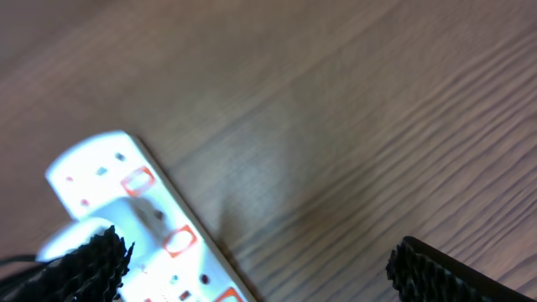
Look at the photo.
How far to the left or right of where the gripper is pointing is the power strip in m? Answer: Best guess: 0.114 m left.
how far is the power strip in front of gripper along the direction its pointing
Use m. Answer: 0.098 m forward.
